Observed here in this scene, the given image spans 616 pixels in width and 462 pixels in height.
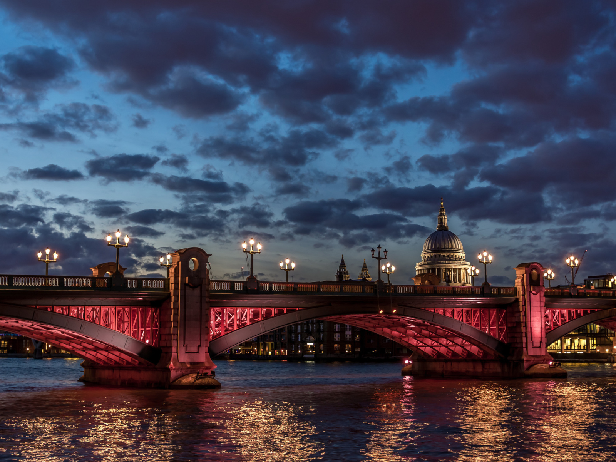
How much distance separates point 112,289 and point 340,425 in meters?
24.8

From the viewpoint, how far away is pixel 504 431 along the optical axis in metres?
35.3

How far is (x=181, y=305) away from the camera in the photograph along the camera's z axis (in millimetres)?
58165

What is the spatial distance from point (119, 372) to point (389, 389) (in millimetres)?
23022

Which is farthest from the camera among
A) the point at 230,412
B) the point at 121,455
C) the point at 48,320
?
the point at 48,320

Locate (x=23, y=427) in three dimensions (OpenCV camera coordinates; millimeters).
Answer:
(-14072, 9737, 38365)

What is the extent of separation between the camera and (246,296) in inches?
2437

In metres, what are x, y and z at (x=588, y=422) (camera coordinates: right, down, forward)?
(14.34, 9.82, 38.90)

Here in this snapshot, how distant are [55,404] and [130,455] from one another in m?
24.5

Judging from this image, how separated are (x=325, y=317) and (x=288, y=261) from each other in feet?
21.8

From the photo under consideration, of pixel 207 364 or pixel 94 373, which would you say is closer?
pixel 207 364

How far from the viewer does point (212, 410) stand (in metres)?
44.6

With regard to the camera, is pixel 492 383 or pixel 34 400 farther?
pixel 492 383

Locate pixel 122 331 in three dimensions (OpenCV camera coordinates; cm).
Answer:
(-1439, 783, 5997)

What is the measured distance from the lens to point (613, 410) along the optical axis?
4521cm

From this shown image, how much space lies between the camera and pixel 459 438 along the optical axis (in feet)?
110

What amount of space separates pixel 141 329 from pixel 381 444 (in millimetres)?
32597

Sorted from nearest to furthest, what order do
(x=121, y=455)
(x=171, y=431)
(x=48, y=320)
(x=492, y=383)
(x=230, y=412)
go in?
(x=121, y=455) < (x=171, y=431) < (x=230, y=412) < (x=48, y=320) < (x=492, y=383)

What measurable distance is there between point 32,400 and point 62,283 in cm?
879

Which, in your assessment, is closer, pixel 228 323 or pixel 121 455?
pixel 121 455

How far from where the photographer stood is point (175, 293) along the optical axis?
5865cm

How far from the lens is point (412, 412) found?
45.3 metres

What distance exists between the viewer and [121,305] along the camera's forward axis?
58.8m
